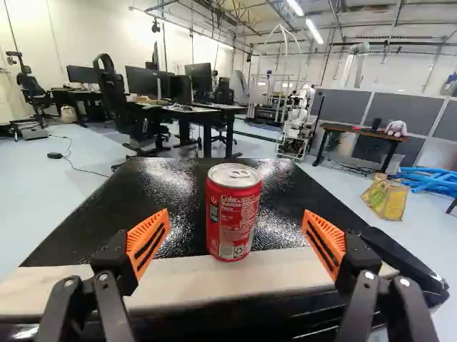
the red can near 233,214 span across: 5.4 centimeters
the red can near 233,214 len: 11.2 centimeters
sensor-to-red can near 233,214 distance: 16.7 centimeters
